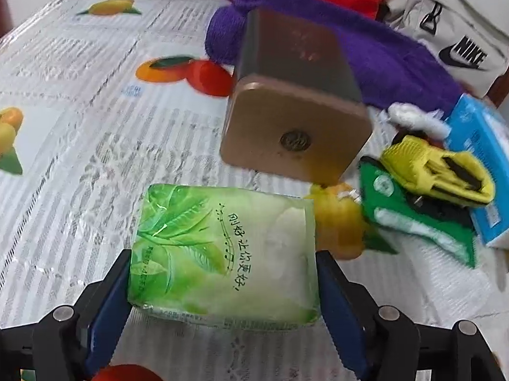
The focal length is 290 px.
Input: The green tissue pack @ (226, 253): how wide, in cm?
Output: That'd be about 7.0 centimeters.
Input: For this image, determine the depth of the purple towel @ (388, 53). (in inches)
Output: It's 14.8 inches away.
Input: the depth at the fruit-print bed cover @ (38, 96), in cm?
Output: Around 19.1 centimeters.
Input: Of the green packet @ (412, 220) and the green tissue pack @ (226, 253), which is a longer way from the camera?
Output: The green packet, it's more distant.
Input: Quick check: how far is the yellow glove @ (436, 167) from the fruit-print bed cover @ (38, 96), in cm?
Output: Roughly 30.6 centimeters.
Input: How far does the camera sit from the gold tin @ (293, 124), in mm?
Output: It's about 155 millimeters away.
